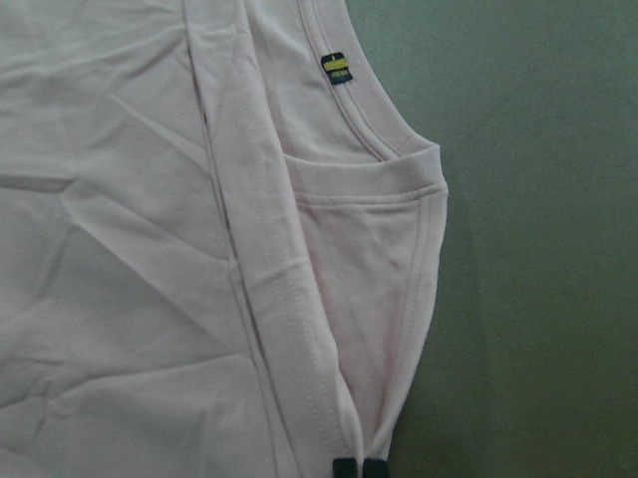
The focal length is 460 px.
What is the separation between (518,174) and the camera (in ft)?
0.71

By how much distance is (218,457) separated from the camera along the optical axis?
17.8 cm

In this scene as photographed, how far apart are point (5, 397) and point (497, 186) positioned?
228mm

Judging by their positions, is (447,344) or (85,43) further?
(85,43)

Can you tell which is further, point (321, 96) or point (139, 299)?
point (321, 96)

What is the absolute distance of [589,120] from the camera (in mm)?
227

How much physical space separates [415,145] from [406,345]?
0.306ft

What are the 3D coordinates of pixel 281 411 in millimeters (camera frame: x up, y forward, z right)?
(-68, 179, -15)

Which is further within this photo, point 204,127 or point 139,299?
point 204,127

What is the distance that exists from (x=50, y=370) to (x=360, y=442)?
0.415 ft

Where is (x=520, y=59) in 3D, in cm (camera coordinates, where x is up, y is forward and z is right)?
(9.2, 23.7, 10.3)

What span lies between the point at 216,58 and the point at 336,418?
173 millimetres

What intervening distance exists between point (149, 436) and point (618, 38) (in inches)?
11.65

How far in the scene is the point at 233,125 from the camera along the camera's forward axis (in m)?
0.21

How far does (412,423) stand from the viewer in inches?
7.25

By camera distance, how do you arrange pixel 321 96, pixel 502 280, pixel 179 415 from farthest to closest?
1. pixel 321 96
2. pixel 502 280
3. pixel 179 415

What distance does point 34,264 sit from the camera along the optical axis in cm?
19.9

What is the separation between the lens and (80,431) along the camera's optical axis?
17.9 cm

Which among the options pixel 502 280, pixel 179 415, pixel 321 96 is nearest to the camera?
pixel 179 415

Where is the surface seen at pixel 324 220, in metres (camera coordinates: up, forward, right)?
(0.008, 0.207, 0.002)

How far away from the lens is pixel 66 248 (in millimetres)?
201

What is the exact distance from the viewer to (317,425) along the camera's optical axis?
0.17 metres

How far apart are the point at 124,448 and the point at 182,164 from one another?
0.12 meters
